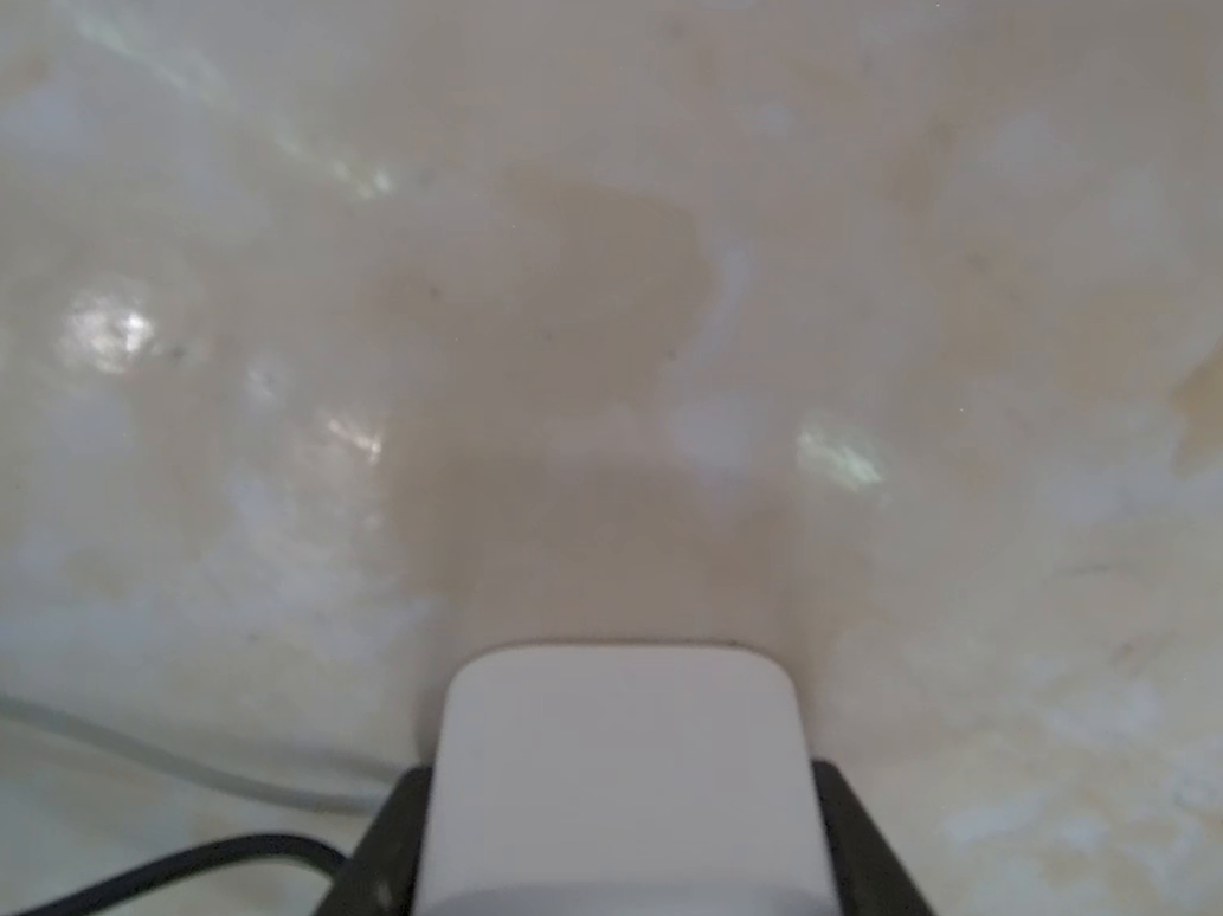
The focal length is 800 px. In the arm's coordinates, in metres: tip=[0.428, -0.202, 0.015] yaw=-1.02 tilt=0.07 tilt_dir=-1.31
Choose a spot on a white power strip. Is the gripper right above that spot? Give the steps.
White power strip: at (611, 887)
Spot straight below the gripper: (626, 812)
Offset right in the image ≈ -0.003 m
Offset up in the image ≈ 0.020 m (measured parallel to the ground, though from here the point appears below the landing spot)
Image right, in the arm's axes = (cos(yaw), sin(yaw)) = (cos(-1.02), sin(-1.02)) = (0.523, -0.852)
Image up, in the arm's axes = (-sin(yaw), cos(yaw)) = (0.852, 0.523)
Move = offset right × image right + offset up × image up = -0.003 × (0.523, -0.852) + 0.020 × (0.852, 0.523) = (0.015, 0.013) m
Target = tip + move = (0.428, -0.202) + (0.015, 0.013) = (0.443, -0.189) m
Length of the move = √(0.015² + 0.013²) = 0.01985 m
Lined up (within 0.02 m)? 0.01985 < 0.02, so yes
